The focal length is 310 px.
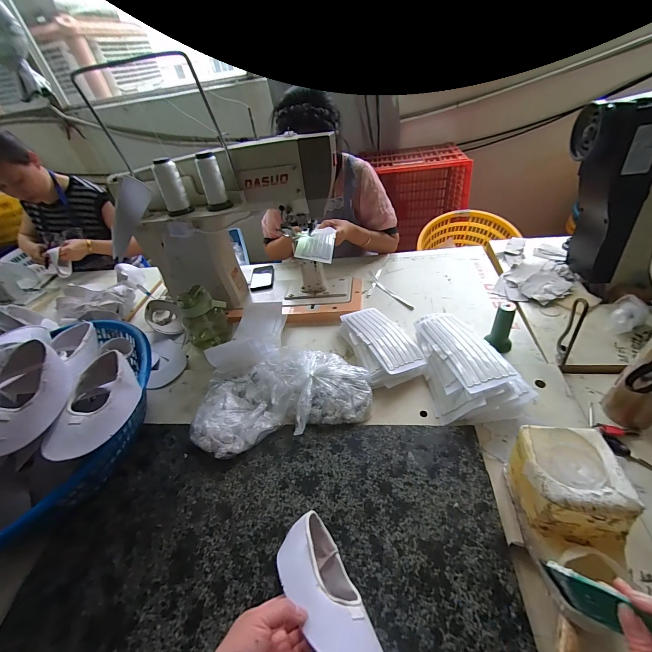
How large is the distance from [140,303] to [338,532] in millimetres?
947

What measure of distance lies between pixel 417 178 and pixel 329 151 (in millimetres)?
1422

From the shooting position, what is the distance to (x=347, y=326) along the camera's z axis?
80.9 centimetres

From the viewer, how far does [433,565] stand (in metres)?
0.440

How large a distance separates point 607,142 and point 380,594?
931 mm

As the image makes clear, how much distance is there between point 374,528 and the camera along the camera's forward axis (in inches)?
19.05

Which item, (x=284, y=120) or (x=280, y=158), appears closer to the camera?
(x=280, y=158)

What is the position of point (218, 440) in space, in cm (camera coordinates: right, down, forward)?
(-20.7, 22.2, 59.5)

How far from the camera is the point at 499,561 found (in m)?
0.432

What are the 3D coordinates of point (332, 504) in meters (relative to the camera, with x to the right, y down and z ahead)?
(0.011, 0.299, 0.515)

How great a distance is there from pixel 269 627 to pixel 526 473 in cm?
37.8

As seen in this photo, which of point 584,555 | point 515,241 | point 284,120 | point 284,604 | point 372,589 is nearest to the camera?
point 284,604

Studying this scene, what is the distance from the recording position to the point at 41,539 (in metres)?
0.508

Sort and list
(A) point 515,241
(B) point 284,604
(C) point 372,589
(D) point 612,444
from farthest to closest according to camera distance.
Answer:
(A) point 515,241, (D) point 612,444, (C) point 372,589, (B) point 284,604

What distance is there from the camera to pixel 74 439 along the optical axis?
1.591 ft

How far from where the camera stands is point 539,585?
0.419 metres

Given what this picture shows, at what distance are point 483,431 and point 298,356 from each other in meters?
0.397

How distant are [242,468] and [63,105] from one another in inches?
90.95

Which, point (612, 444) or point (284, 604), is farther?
point (612, 444)

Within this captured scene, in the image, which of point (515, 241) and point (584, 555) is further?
point (515, 241)

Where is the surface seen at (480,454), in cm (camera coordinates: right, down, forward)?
(27.1, 22.5, 53.9)

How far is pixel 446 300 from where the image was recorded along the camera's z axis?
0.881m

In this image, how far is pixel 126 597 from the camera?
458mm
